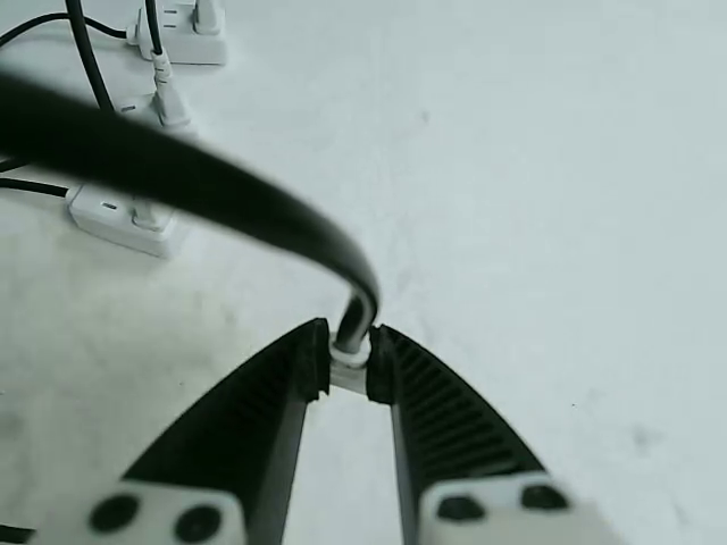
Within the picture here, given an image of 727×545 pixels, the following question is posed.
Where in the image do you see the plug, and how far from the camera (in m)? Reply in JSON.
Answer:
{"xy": [347, 372], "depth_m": 0.136}

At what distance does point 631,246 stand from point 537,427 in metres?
0.12

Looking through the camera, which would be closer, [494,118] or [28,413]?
[28,413]

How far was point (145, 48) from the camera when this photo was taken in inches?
11.29

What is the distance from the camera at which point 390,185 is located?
285 millimetres

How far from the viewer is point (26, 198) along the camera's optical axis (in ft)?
0.81

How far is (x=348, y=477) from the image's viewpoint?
21.5cm

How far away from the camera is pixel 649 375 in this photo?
0.26 metres

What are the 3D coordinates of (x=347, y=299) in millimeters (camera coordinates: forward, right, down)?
(243, -14, 12)

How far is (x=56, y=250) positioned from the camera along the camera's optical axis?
239 mm

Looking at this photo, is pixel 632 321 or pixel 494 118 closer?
pixel 632 321

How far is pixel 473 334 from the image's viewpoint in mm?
253

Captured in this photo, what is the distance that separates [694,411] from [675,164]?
160 millimetres

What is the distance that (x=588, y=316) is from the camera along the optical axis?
10.52 inches

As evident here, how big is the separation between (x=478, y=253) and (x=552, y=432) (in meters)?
0.10

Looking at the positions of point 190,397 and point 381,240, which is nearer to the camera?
point 190,397

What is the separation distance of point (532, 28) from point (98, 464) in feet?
1.21

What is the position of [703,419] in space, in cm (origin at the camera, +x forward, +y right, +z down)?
(25.1, 16.0, 7.2)
